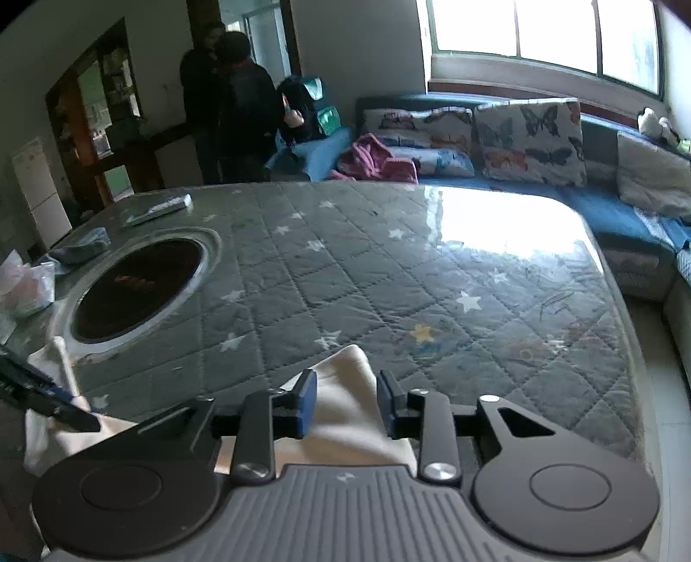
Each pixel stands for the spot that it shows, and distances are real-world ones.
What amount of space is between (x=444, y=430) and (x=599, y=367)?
0.734ft

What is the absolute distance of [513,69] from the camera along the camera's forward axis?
1599 mm

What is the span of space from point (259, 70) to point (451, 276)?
5.490ft

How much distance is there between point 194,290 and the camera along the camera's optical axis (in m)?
0.352

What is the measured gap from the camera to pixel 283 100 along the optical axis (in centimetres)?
129.4

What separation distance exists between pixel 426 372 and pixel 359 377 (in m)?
0.063

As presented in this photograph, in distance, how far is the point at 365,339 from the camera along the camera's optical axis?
0.856ft

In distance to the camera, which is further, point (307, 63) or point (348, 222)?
point (307, 63)

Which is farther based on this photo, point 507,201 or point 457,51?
point 457,51

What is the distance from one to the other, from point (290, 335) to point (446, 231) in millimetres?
229

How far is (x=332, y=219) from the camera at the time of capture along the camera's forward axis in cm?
43.4

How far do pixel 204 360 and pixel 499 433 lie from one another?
0.255 meters

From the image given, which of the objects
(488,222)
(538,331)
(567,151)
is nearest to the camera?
(538,331)

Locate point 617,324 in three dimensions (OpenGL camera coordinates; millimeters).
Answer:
(261, -23, -225)

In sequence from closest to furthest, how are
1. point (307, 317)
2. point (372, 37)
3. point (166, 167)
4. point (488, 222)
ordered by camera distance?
point (307, 317)
point (488, 222)
point (372, 37)
point (166, 167)

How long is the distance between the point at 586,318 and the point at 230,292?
365mm

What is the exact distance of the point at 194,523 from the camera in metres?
0.039

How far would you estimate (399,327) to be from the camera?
0.872 feet

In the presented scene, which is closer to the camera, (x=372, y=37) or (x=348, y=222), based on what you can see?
(x=348, y=222)

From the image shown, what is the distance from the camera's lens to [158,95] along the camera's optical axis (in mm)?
1896

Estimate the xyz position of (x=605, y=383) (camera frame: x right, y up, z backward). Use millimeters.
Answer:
(206, -66, -186)

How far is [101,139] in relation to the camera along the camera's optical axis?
2.801m

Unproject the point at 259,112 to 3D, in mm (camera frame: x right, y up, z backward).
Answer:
(-441, 971, -1425)
